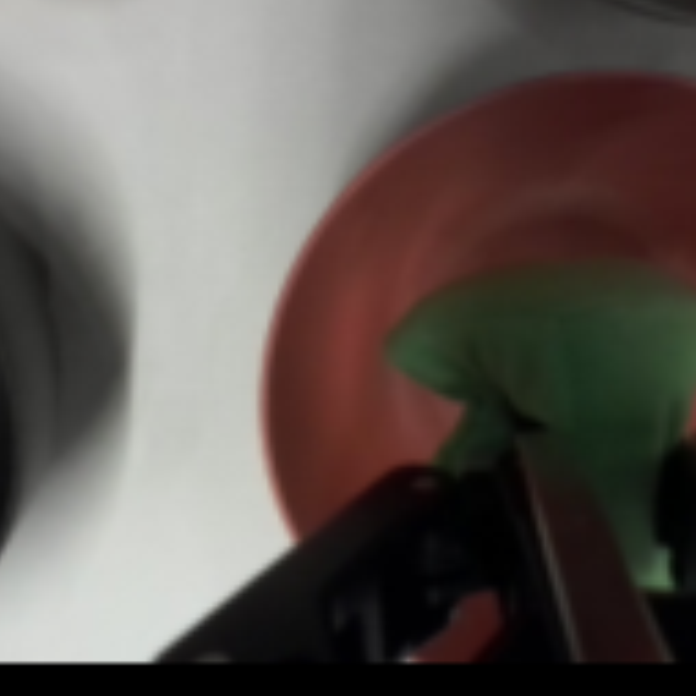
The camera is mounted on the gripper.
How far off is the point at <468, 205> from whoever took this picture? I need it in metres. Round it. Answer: 0.20 metres
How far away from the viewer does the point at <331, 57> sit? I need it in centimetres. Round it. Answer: 21 centimetres
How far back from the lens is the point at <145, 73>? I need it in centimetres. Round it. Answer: 21 centimetres
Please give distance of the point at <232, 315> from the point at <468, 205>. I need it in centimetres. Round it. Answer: 9 centimetres
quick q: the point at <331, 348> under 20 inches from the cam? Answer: yep
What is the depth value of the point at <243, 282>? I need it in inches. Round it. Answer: 9 inches
